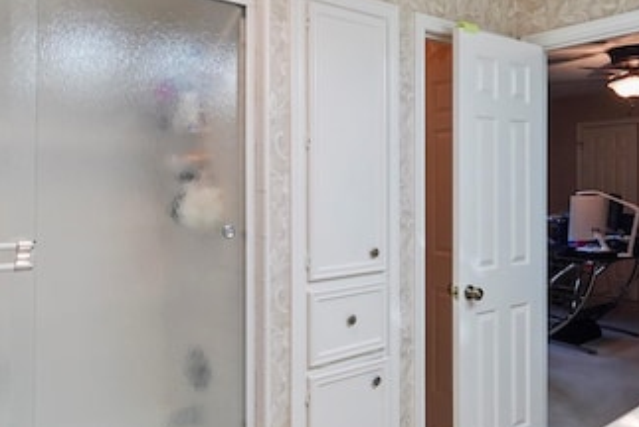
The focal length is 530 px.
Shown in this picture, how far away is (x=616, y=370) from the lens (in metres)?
4.12

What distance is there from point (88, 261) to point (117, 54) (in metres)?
0.67

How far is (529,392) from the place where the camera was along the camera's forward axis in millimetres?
2664

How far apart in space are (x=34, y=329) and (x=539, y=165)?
89.3 inches

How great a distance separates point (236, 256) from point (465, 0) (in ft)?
5.29

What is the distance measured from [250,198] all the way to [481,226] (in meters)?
1.10

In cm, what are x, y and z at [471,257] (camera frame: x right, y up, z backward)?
(64, -18, -233)

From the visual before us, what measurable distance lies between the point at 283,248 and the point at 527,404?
5.17 ft

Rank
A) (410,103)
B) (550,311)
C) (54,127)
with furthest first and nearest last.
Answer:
(550,311) > (410,103) > (54,127)

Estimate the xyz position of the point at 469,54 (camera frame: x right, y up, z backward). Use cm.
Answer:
(63, 68, -226)

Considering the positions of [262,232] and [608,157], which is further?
[608,157]

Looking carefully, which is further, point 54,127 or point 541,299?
point 541,299

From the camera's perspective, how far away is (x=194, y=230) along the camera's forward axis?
1828 millimetres

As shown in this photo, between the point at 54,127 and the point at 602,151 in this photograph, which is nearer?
the point at 54,127

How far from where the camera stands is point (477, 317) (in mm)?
2376

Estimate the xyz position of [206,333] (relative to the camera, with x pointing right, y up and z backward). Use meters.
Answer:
(-0.40, -0.41, -1.86)

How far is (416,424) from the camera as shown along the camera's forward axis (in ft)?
7.58

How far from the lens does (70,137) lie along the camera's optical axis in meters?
1.57

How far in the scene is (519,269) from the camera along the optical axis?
2.56 meters

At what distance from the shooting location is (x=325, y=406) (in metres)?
1.98

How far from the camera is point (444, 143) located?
114 inches

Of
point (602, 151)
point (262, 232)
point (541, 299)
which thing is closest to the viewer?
point (262, 232)

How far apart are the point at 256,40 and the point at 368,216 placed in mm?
788
